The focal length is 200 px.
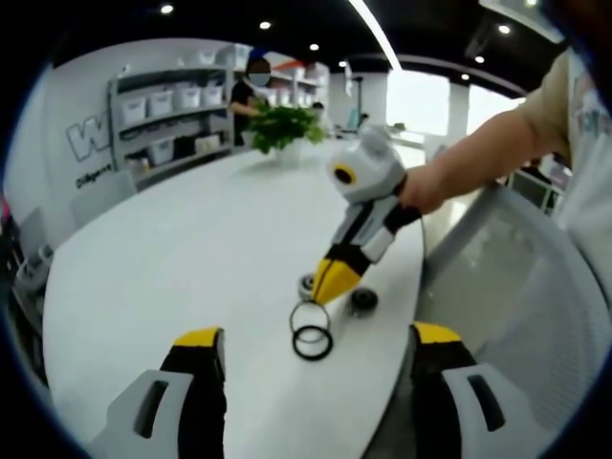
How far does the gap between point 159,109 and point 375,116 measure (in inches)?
198.73

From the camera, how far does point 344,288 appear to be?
192 millimetres

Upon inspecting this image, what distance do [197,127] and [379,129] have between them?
2915 millimetres

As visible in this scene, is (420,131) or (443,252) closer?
(443,252)

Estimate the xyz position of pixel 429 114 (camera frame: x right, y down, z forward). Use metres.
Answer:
(2.987, -3.070, 3.886)

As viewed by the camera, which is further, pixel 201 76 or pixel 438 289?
pixel 201 76

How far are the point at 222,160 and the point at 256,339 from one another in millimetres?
1226

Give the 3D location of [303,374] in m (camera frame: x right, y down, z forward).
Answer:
(-0.010, 0.148, 0.179)

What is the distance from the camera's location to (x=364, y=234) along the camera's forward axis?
0.196 m

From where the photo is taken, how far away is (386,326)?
0.226m

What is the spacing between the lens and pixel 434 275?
1.000ft

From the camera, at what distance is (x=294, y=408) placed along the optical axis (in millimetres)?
144

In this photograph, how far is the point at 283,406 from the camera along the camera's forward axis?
0.145 m

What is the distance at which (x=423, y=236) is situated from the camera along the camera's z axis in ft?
1.286

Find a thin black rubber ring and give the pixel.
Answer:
(310, 315)

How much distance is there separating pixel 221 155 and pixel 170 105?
1209 millimetres

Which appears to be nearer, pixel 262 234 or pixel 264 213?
pixel 262 234

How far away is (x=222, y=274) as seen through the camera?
0.306 meters

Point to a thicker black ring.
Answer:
(314, 342)
